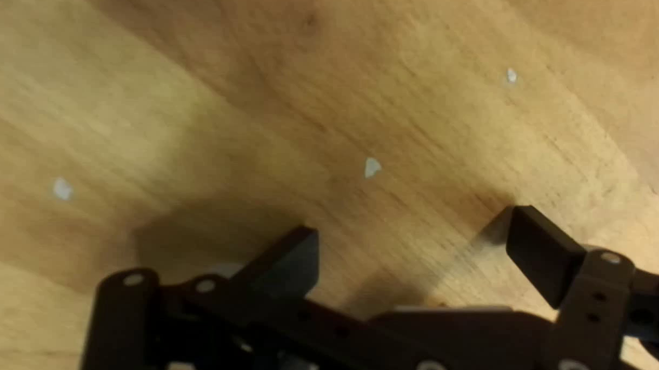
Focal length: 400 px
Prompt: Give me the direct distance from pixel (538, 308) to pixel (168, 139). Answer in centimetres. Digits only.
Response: 16.8

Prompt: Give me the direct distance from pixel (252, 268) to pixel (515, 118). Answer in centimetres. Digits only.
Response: 10.4

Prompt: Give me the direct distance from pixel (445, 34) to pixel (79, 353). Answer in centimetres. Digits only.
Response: 15.7

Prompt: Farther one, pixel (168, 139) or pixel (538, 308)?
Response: pixel (538, 308)

